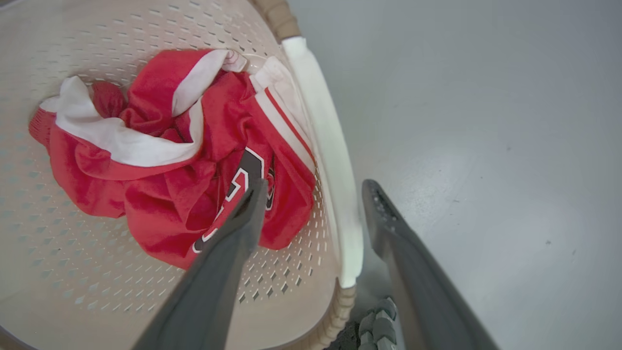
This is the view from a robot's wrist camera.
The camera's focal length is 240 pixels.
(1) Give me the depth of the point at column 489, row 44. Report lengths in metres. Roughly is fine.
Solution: 0.22 metres
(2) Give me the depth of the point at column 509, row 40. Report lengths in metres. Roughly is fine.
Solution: 0.22 metres
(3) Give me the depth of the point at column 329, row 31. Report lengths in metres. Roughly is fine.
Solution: 0.22 metres
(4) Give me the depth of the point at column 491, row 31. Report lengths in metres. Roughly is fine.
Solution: 0.22 metres
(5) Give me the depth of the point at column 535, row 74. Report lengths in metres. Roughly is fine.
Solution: 0.22 metres
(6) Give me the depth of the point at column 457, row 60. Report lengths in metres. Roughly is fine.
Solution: 0.22 metres
